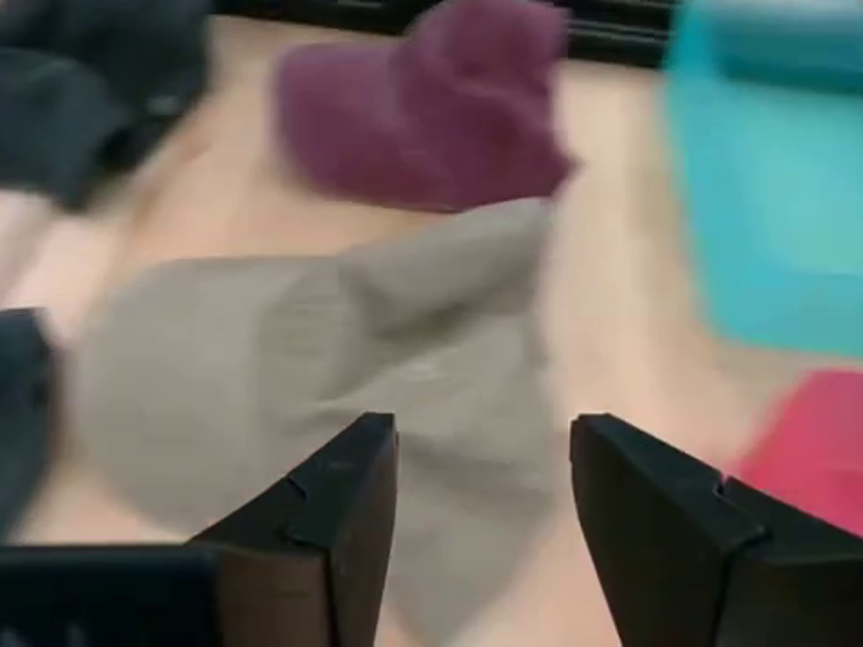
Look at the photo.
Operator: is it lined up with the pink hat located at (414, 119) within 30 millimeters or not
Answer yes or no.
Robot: no
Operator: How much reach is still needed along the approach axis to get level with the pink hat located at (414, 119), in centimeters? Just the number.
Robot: 24.5
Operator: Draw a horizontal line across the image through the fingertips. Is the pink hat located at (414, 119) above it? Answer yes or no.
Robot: yes
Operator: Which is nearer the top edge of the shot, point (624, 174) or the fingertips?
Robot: point (624, 174)
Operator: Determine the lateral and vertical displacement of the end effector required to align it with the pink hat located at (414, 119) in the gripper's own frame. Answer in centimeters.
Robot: left 1.9; up 5.1
